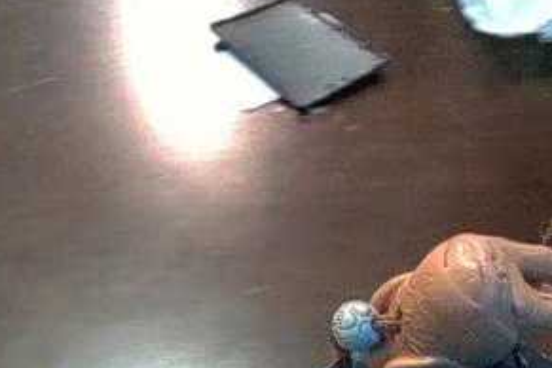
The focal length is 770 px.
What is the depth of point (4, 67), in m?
0.391
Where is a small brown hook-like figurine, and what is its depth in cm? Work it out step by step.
Pixel: (448, 319)
Edge pixels: (437, 244), (500, 359)
Span in the image = √((500 - 437)² + (359 - 244)²) = 131 px
Physical span ≈ 1.5 cm
Depth = focal length · physical span / span in the image = 770 · 1.5 / 131 = 8.8 cm
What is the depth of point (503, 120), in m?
0.361
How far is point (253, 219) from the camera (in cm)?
31.5
